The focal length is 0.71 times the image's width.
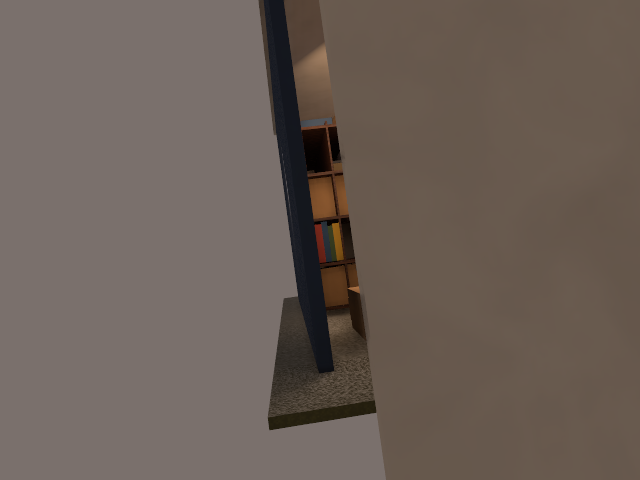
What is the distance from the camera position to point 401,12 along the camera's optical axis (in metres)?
0.936

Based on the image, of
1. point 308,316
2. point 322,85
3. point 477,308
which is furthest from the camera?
point 322,85

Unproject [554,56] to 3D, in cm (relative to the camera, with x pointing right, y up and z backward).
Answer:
(49.1, 38.4, -95.4)

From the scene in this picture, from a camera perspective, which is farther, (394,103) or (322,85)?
(322,85)

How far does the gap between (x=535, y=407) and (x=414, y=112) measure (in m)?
0.642

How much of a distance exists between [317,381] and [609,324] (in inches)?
58.73

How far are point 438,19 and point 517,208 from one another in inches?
16.62

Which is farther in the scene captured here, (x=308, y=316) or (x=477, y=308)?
(x=308, y=316)

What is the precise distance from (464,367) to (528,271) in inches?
9.23

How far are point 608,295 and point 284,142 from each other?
7.816ft

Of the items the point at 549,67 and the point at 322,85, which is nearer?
the point at 549,67

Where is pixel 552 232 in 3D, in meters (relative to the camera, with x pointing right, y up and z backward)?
(0.477, 0.015, -0.935)

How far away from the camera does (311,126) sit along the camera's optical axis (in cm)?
463.6

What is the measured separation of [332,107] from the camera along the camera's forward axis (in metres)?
6.363

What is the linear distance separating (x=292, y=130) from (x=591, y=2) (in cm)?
160.2

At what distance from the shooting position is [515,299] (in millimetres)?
922

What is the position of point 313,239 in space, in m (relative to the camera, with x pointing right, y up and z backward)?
(-0.034, 0.003, -2.374)

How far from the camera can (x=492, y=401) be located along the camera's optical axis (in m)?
0.908

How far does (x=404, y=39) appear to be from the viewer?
0.933m

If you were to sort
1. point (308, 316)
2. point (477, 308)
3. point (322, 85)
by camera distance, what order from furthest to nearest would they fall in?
1. point (322, 85)
2. point (308, 316)
3. point (477, 308)

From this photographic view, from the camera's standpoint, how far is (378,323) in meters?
0.900

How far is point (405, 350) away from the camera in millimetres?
901

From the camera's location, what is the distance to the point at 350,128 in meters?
0.916
